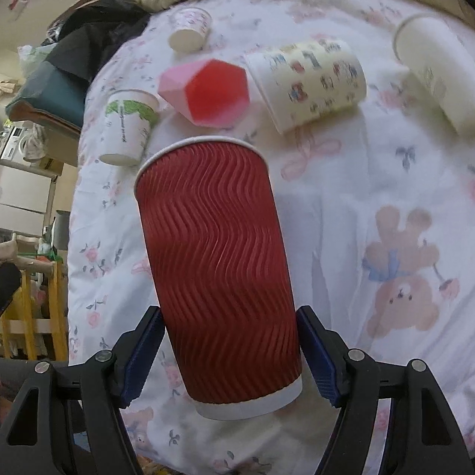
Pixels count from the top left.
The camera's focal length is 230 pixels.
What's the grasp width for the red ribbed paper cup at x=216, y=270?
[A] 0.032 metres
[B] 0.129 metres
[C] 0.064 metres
[C]
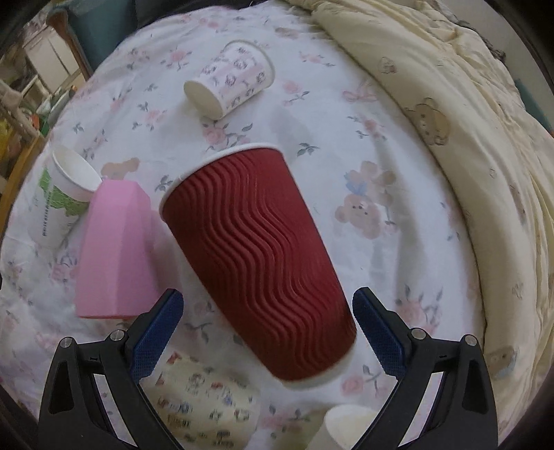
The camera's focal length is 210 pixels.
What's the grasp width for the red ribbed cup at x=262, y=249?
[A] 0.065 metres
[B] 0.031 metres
[A]
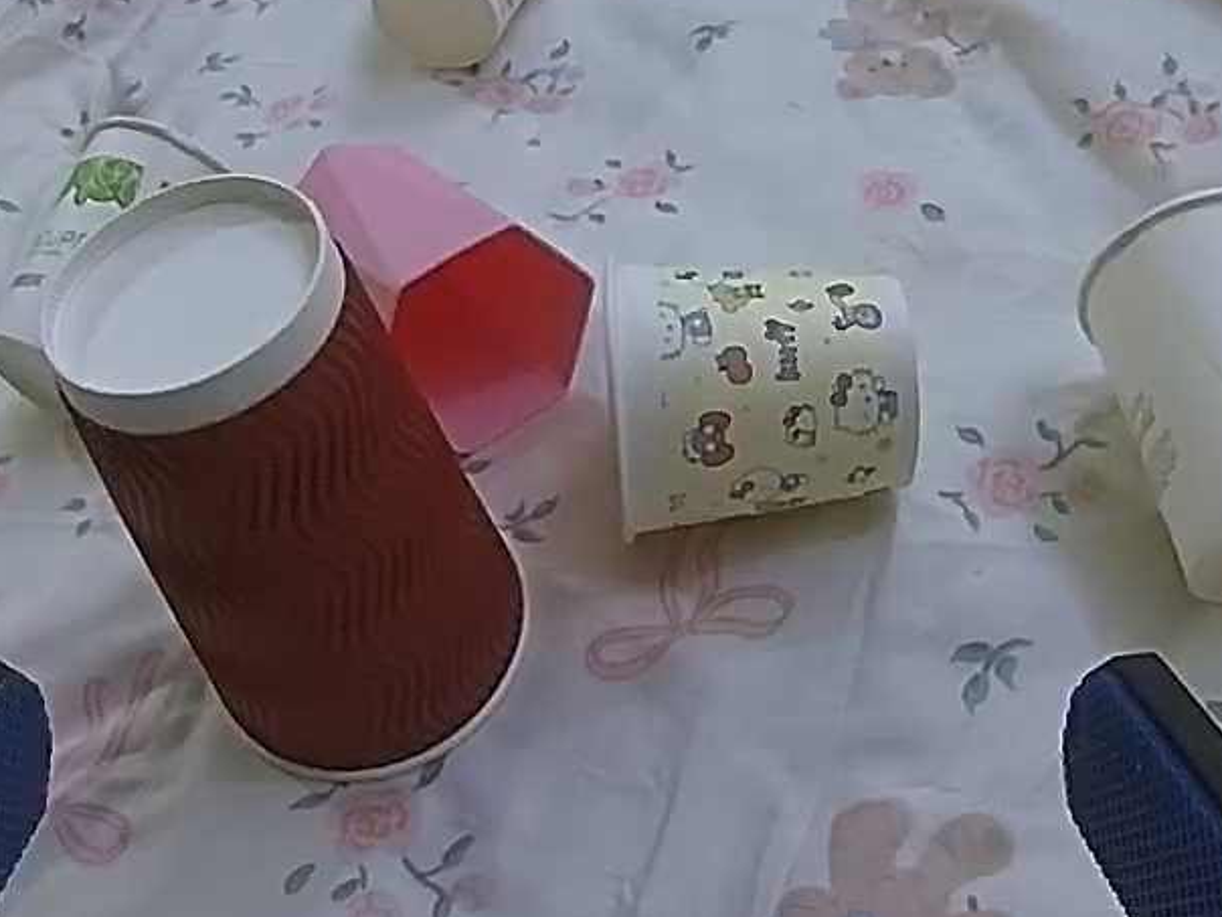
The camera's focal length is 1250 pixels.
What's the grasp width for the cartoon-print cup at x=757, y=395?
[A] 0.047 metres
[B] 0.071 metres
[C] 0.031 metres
[B]
